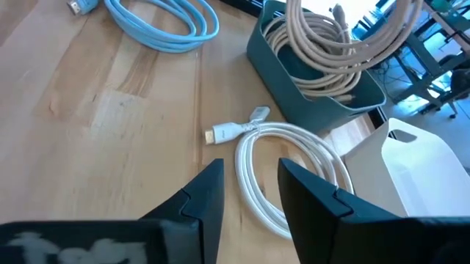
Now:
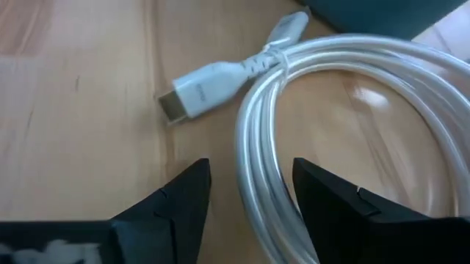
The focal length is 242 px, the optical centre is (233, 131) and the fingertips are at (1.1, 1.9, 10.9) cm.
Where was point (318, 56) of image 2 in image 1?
[273, 129]
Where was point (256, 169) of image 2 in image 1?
[245, 175]
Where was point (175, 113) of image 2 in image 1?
[210, 140]
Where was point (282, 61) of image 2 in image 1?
[258, 128]
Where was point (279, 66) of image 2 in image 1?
[256, 130]
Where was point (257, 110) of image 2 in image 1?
[245, 147]
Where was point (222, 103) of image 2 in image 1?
[230, 140]
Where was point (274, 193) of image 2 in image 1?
[255, 191]
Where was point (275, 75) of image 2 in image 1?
[254, 133]
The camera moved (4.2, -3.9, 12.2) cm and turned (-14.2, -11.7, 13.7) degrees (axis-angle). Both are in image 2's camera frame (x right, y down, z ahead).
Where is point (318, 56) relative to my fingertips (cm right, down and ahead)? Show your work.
In image 1: (273, 129)
Lens distortion: small
Corrected for the turn = (273, 129) rotated by (14.2, 11.7, -13.7) degrees = (319, 49)
Parallax in y = 49 - 56 = -7 px, too small to triangulate
Depth by eye: about 12.7 cm
Right of the camera = (x - centre x) * depth / focal length = (318 - 233) * 12.7 / 242 = 4.5 cm
Down from the camera = (y - centre y) * depth / focal length = (56 - 131) * 12.7 / 242 = -3.9 cm
From the fingertips = (right, down, depth) - fingertips = (4.5, -3.9, 12.7) - (1.1, 1.9, 10.9) = (3.4, -5.8, 1.8) cm
Between the fingers? no
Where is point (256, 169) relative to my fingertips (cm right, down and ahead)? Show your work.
In image 1: (245, 175)
Lens distortion: small
Corrected for the turn = (245, 175) rotated by (14.2, 11.7, -13.7) degrees = (298, 105)
Parallax in y = 105 - 169 = -64 px
Pixels from centre = 105 - 131 = -26 px
Depth = (focal length * move down - pixels from centre * move ahead) / parallax = (242 * (-3.9) - (-26) * 12.2) / (-64) = (-943.8 - (-317.2)) / (-64) = -626.6 / (-64) = 9.8 cm
Right of the camera = (x - centre x) * depth / focal length = (256 - 233) * 9.8 / 242 = 0.9 cm
Down from the camera = (y - centre y) * depth / focal length = (169 - 131) * 9.8 / 242 = 1.5 cm
From the fingertips = (right, down, depth) - fingertips = (0.9, 1.5, 9.8) - (1.1, 1.9, 10.9) = (-0.2, -0.4, -1.1) cm
Between the fingers? yes
